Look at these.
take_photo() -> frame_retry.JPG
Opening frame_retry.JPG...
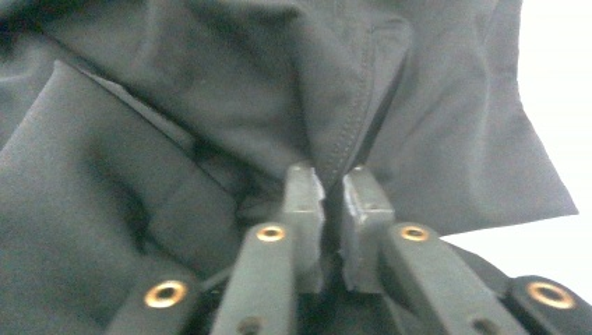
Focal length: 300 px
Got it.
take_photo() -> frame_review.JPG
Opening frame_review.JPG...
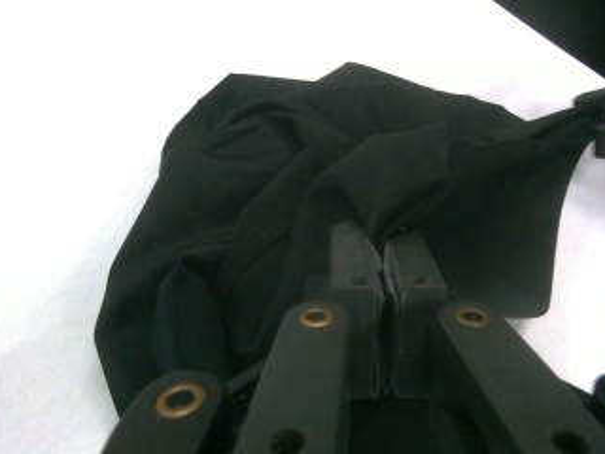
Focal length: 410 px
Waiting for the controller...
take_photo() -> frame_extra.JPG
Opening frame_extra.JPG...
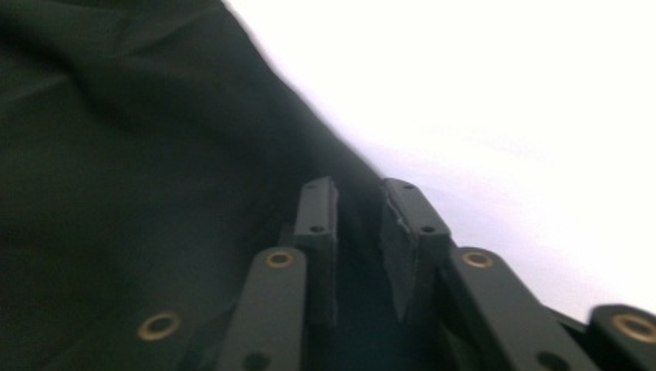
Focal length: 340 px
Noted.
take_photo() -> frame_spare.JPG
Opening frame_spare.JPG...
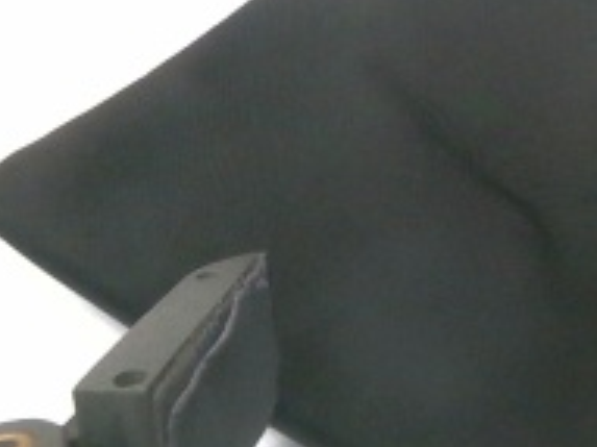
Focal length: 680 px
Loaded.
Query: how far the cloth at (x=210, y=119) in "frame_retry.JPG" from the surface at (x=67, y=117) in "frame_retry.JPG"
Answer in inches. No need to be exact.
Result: Around 2 inches.
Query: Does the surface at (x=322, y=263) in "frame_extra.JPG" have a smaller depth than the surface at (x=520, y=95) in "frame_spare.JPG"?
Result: Yes.
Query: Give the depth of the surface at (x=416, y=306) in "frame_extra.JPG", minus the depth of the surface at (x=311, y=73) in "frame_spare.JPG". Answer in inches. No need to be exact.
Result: -4 inches.
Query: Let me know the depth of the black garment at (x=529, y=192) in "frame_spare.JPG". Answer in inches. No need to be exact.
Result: Around 7 inches.
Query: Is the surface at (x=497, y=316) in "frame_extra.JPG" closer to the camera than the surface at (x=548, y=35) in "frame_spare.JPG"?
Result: Yes.
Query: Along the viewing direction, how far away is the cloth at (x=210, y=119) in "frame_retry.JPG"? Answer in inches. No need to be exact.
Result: Around 4 inches.
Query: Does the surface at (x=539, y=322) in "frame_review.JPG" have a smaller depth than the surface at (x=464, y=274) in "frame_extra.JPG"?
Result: No.
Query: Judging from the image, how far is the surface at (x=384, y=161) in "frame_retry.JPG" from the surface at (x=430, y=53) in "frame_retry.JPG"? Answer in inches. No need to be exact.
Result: Around 2 inches.
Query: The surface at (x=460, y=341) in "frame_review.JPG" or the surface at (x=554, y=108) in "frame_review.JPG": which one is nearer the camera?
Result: The surface at (x=460, y=341) in "frame_review.JPG".
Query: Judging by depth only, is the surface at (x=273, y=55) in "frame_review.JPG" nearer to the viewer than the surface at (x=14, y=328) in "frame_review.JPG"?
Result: No.
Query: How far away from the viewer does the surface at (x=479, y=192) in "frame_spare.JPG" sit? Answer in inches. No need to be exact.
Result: Around 7 inches.
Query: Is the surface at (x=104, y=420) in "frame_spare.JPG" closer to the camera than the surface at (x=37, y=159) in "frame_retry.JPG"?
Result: Yes.
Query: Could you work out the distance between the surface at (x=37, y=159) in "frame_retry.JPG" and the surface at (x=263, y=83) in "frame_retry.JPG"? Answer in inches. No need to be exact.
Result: Around 3 inches.
